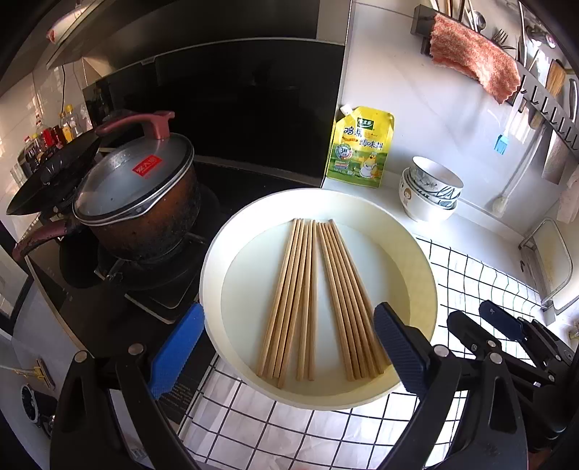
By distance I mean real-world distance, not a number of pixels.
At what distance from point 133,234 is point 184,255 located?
0.340 feet

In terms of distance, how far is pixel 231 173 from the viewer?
478mm

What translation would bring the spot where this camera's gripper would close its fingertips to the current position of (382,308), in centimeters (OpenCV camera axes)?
(4.7, -0.2, -3.0)

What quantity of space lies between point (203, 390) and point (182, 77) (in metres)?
0.580

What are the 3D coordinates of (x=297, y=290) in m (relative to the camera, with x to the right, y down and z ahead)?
(0.011, 0.062, 0.282)

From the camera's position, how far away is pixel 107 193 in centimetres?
18.8

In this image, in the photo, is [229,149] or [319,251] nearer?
[319,251]

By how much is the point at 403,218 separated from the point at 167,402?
52.6 centimetres

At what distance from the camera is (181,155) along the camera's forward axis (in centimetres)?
23.9

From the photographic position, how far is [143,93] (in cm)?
39.6

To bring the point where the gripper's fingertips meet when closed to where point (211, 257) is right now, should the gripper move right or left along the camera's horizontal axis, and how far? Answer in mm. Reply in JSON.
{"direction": "left", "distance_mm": 91}

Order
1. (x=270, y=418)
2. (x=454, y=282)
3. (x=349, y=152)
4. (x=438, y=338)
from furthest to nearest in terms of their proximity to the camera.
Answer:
(x=349, y=152) > (x=454, y=282) > (x=438, y=338) > (x=270, y=418)

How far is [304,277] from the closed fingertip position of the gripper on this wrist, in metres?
0.169

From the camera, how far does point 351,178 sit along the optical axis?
0.471m

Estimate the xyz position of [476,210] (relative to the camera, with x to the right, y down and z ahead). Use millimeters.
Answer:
(496, -85, 425)

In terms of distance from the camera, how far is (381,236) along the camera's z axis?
0.332 metres

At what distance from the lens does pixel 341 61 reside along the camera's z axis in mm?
261

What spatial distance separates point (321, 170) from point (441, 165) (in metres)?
0.272

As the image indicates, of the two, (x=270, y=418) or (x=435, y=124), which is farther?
(x=435, y=124)

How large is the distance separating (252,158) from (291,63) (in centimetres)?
23.5

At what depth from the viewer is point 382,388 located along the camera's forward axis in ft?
0.574

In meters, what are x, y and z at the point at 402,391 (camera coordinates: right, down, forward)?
(0.154, 0.204, 0.222)

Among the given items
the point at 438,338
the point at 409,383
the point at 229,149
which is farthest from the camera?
the point at 229,149

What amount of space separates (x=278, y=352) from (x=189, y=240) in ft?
0.672

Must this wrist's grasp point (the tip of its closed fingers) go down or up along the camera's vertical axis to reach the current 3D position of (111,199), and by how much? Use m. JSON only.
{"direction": "up", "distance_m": 0.083}

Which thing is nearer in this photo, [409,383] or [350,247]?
[409,383]

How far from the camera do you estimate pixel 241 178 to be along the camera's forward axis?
1.538 feet
